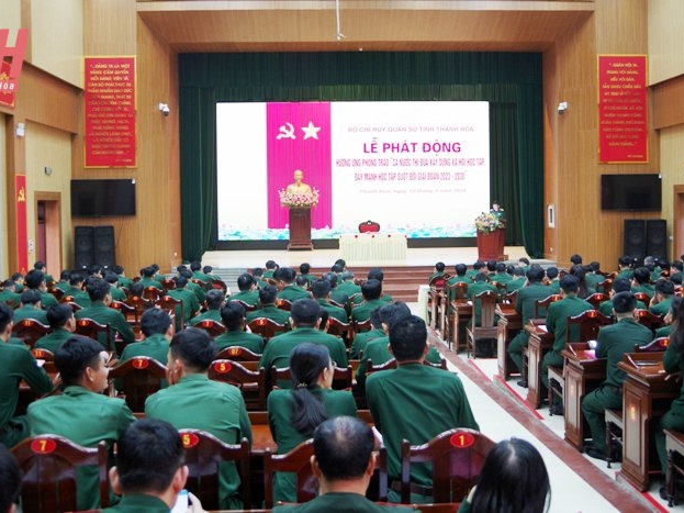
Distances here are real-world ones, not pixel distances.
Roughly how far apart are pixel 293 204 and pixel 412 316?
14.3m

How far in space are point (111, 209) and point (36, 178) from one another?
76.9 inches

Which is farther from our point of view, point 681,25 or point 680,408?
point 681,25

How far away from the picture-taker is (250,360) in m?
4.98

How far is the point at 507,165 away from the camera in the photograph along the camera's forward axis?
19.7 metres

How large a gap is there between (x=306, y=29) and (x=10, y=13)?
5566mm

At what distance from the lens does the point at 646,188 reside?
16389 mm

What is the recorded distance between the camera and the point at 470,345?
33.0ft

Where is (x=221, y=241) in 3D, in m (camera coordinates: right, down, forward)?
(-2.65, -0.34, 19.73)

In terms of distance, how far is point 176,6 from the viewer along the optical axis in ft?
52.0

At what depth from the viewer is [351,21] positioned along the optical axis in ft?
53.7

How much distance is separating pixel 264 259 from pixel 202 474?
14794mm

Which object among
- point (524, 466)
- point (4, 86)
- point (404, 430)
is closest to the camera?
point (524, 466)

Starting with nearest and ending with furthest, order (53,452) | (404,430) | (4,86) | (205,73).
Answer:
(53,452), (404,430), (4,86), (205,73)

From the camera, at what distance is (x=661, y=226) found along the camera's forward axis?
16.3m

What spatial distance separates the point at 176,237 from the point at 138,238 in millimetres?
2025

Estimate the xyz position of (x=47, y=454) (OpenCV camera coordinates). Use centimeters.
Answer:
(-92, 62, 280)

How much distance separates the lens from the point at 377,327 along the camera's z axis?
591 cm

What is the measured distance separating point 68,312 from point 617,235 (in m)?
13.2

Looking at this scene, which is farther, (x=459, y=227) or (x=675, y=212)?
(x=459, y=227)

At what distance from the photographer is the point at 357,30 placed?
16.6m

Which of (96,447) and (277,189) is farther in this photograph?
(277,189)

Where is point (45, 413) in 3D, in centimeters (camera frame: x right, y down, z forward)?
(-106, 56, 322)
